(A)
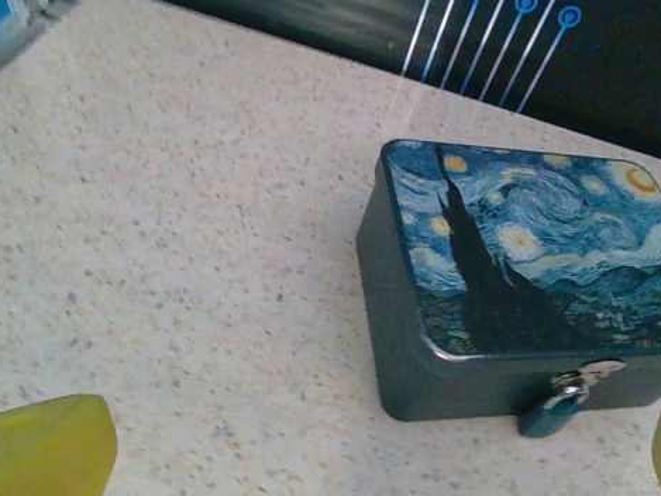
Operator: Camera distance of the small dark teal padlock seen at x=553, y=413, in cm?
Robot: 26.4 cm
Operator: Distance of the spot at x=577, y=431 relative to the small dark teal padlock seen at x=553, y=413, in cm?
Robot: 3.9 cm
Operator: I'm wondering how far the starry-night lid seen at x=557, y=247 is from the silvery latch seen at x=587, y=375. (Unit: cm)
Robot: 6.2 cm
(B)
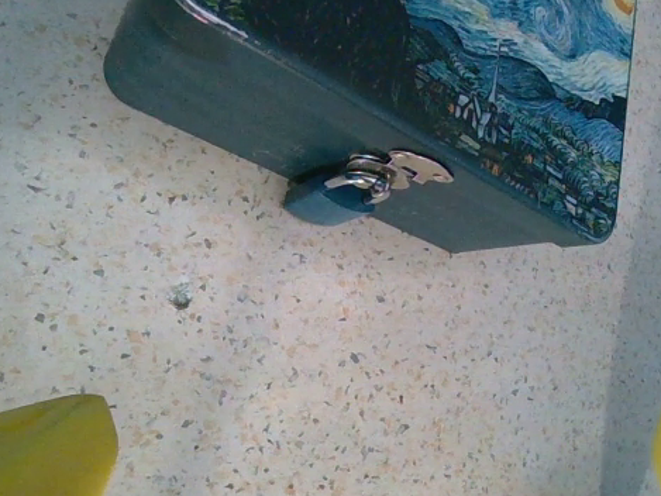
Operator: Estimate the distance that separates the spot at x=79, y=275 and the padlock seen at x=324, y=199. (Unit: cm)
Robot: 8.0 cm
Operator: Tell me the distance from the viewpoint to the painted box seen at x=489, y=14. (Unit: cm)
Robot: 16.6 cm
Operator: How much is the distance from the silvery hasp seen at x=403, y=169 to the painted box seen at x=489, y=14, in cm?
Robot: 5.7 cm
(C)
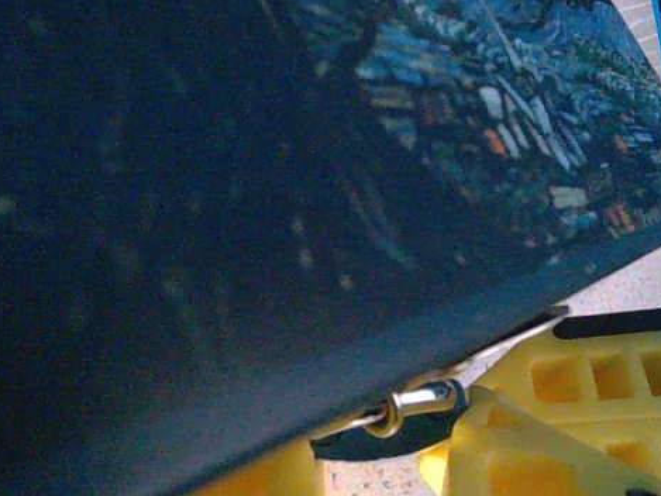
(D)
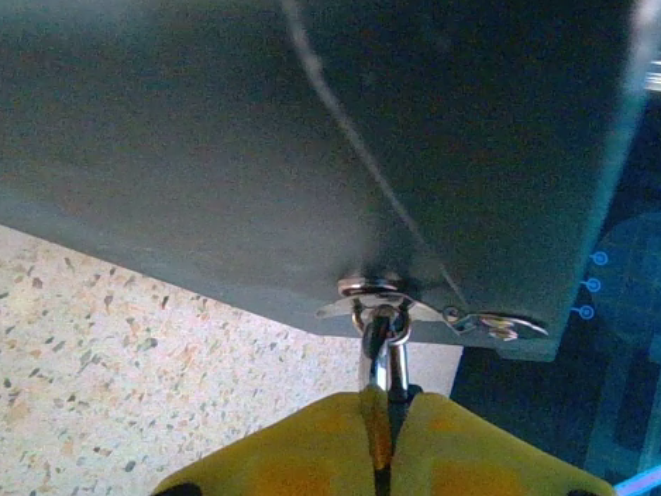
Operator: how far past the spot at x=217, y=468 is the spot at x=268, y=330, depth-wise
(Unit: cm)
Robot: 14.4 cm
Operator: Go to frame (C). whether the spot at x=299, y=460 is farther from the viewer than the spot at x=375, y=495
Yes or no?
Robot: No
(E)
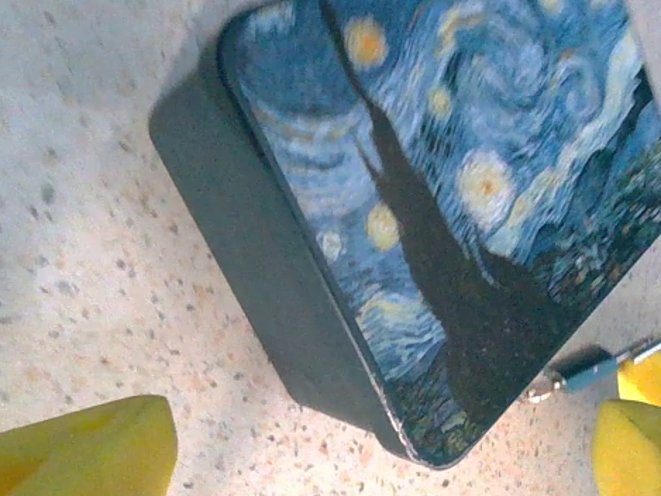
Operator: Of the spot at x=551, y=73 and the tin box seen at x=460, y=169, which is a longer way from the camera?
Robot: The spot at x=551, y=73
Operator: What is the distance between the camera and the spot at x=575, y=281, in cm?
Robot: 17.9 cm
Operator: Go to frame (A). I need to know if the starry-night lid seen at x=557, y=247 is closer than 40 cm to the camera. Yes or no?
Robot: Yes
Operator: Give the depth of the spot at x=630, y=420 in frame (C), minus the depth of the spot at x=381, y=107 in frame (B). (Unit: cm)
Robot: -3.2 cm
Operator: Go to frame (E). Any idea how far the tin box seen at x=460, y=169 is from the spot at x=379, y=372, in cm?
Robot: 6.1 cm
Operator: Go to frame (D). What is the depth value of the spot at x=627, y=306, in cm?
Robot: 67.0 cm
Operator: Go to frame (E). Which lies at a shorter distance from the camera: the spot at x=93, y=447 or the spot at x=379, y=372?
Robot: The spot at x=93, y=447
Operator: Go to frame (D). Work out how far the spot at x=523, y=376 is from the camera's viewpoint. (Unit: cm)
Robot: 69.4 cm
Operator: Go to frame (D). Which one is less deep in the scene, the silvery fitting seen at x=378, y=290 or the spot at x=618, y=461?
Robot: The silvery fitting seen at x=378, y=290
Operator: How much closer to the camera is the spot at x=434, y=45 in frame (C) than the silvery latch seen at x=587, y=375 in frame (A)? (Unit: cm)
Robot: 17.4 cm
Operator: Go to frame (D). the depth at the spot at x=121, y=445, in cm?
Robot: 15.6 cm
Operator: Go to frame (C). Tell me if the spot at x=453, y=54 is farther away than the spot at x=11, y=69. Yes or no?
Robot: Yes
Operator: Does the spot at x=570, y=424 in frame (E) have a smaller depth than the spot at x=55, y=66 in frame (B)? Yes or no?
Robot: No
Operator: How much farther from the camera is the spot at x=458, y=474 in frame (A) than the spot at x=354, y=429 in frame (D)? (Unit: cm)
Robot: 18.7 cm
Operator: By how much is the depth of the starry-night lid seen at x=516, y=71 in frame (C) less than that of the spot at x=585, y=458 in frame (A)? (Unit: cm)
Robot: 19.9 cm
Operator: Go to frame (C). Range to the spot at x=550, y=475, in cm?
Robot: 6.9 cm
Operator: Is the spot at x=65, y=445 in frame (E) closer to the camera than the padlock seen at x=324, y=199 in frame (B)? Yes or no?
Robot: Yes
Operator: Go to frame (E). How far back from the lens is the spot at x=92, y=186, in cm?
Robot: 17.5 cm
